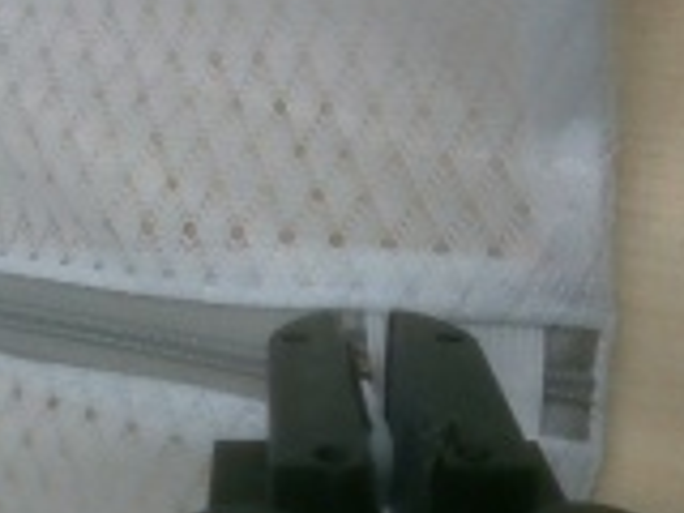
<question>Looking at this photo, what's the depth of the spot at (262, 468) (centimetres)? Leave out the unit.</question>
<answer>8.4</answer>
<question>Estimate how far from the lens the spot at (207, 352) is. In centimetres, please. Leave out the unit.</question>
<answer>16.0</answer>
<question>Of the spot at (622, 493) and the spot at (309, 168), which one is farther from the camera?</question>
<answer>spot at (309, 168)</answer>
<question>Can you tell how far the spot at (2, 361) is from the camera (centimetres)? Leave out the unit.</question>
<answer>17.5</answer>
